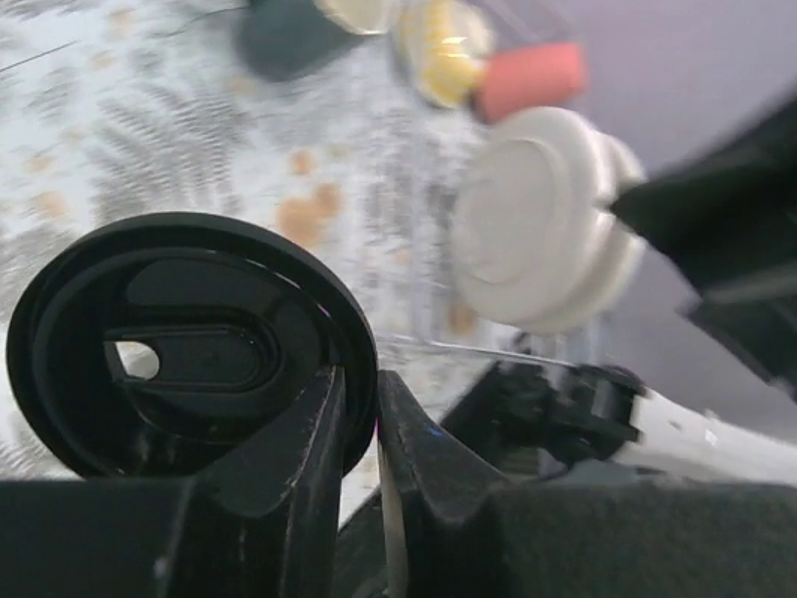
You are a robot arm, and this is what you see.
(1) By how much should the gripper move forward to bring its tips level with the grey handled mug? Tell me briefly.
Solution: Something like 33.0 centimeters.
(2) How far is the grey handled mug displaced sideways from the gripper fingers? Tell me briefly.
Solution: 2.8 centimeters left, more or less.
